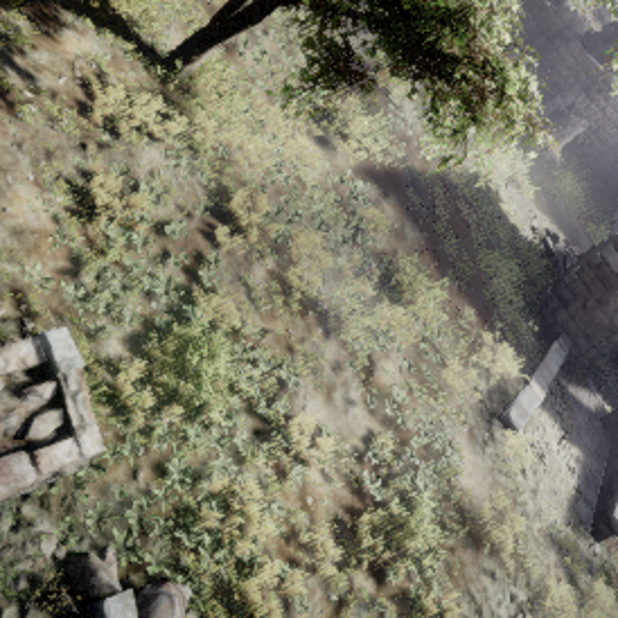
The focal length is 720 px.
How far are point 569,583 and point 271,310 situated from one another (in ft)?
24.4

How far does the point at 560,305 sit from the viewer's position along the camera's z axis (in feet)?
62.1

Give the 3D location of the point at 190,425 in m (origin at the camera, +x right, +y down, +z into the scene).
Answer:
(-1.34, 1.38, 9.71)

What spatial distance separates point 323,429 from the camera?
1131 cm

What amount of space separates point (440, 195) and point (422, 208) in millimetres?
1021

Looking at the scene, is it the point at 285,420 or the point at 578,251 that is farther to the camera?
the point at 578,251

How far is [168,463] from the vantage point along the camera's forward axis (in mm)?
9196

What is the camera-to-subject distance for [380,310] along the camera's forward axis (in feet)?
45.0

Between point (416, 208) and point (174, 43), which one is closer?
point (174, 43)

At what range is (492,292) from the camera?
1632cm

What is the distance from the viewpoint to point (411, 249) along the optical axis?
1535 cm

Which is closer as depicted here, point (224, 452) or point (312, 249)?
point (224, 452)

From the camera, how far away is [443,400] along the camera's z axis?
527 inches

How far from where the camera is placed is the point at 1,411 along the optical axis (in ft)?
25.1

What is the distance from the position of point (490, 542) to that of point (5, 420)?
26.1 ft

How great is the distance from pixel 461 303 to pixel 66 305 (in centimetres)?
865

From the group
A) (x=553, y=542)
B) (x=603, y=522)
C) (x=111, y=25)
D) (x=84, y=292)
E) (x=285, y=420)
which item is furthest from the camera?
(x=603, y=522)

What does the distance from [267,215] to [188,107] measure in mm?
2277

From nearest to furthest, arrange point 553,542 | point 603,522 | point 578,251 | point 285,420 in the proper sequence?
1. point 285,420
2. point 553,542
3. point 603,522
4. point 578,251

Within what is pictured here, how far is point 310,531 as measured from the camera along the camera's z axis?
10397mm

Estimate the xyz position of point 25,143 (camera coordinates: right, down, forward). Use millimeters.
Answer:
(-3388, -2131, 9798)

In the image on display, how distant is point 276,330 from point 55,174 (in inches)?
153

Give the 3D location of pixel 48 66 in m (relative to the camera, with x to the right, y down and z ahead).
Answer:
(-3.46, -3.41, 10.67)
